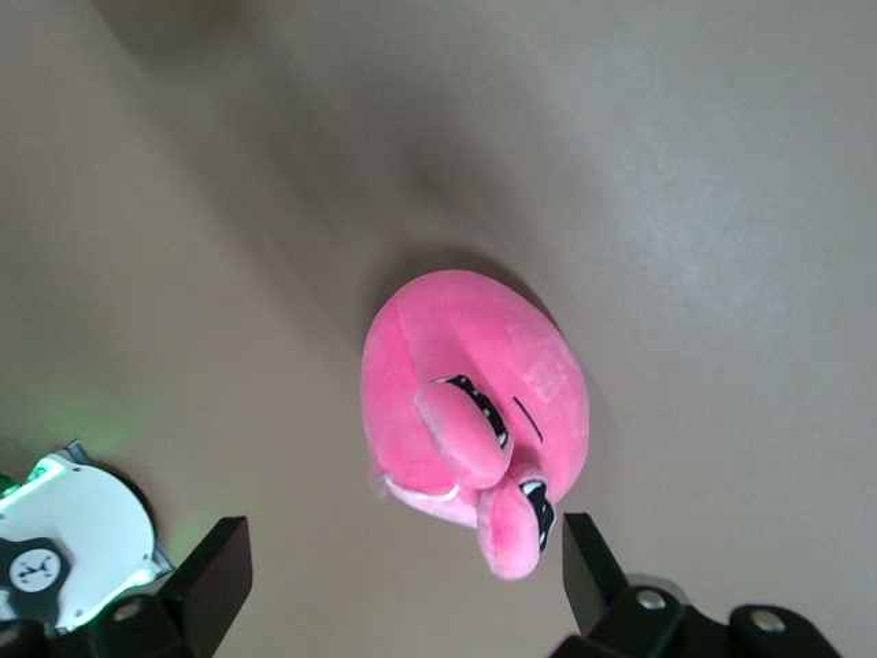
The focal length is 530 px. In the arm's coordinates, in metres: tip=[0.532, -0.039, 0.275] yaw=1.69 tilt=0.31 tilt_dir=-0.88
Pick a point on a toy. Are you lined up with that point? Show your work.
Toy: pixel (474, 413)
Going straight down, the gripper lands at: (492, 358)
Error right in the image: about 0.001 m
Error up in the image: about -0.007 m
Image right, in the arm's axes = (cos(yaw), sin(yaw)) = (cos(1.69), sin(1.69)) = (-0.119, 0.993)
Image up, in the arm's axes = (-sin(yaw), cos(yaw)) = (-0.993, -0.119)
Move = error right * image right + error up * image up = 0.001 * (-0.119, 0.993) + (-0.007) * (-0.993, -0.119) = (0.007, 0.002) m
Goal = tip + move = (0.532, -0.039) + (0.007, 0.002) = (0.539, -0.037) m
Distance to move = sqrt(0.007^2 + 0.002^2) = 0.007 m
Lined up (within 0.02 m)? 0.007 < 0.02, so yes
